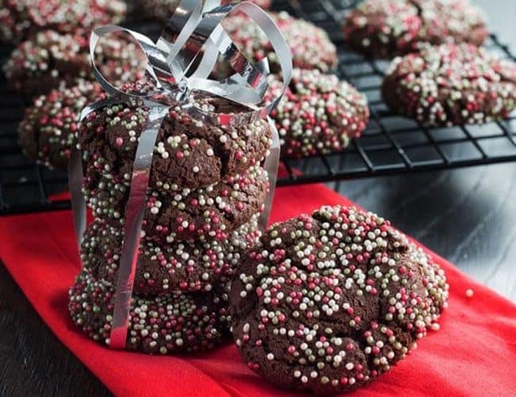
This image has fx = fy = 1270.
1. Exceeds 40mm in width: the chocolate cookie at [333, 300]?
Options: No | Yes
Yes
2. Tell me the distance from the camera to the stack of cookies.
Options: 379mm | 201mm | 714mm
379mm
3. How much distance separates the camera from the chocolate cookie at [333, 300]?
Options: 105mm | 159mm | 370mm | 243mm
370mm
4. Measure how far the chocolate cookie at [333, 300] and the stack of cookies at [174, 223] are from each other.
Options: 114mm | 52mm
52mm
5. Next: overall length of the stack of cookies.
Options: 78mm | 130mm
78mm
